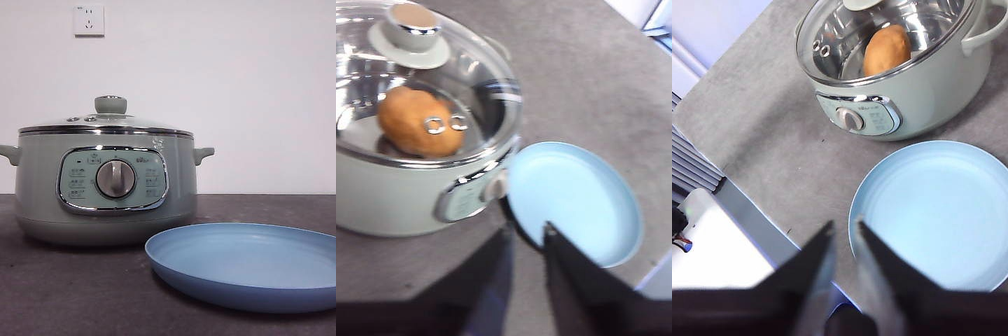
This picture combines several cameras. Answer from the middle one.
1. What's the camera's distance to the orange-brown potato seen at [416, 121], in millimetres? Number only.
363
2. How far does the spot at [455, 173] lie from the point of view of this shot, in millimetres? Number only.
307
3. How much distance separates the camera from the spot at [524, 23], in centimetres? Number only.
77.5
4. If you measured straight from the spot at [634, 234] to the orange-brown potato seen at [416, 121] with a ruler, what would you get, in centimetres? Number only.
31.8
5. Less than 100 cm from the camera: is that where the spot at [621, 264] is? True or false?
true
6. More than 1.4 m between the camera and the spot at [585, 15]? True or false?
false
